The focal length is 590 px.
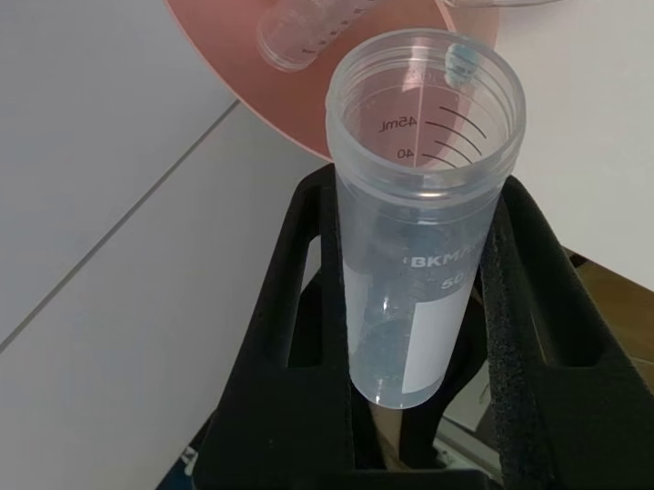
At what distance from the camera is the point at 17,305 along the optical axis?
35.9cm

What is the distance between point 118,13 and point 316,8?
0.461ft

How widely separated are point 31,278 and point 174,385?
0.219 m

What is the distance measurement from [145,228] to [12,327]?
104 millimetres

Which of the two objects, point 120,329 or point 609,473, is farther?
point 120,329

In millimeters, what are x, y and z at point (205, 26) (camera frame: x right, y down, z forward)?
(-56, -101, 269)

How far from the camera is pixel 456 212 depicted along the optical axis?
0.329ft

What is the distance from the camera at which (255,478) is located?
2.70 inches

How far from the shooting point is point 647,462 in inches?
2.56

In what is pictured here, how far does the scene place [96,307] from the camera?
16.41 inches

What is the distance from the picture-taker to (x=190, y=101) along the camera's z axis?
0.399m

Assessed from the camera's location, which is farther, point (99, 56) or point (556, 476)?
point (99, 56)

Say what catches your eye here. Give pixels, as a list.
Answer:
- empty clear tube [319, 13]

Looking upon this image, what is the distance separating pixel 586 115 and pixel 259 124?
0.278m

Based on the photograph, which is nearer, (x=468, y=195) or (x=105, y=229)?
(x=468, y=195)

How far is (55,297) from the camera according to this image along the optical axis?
1.248 feet

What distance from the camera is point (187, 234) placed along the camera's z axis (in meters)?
0.466

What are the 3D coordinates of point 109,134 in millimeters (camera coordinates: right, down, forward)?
(-130, -67, 355)
